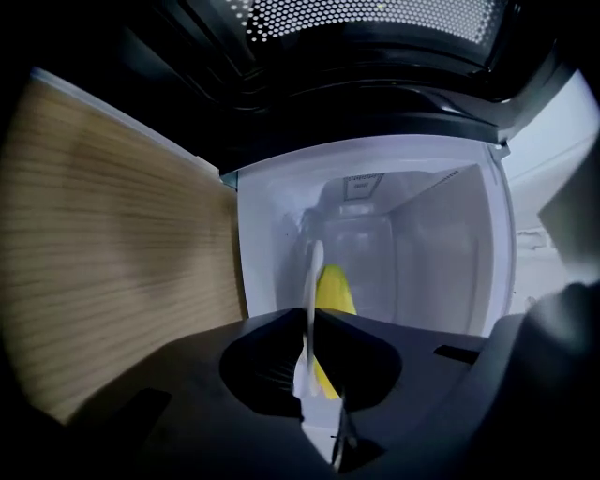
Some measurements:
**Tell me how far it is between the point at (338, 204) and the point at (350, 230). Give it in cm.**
around 8.4 centimeters

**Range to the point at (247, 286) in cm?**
around 10.9 centimeters

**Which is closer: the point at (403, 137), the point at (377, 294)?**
the point at (403, 137)

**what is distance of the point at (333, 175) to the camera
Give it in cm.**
around 10.0 centimeters

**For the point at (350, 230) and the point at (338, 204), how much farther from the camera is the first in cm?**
around 5.5 centimeters

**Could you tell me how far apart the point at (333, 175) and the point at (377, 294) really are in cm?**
around 33.0 centimeters

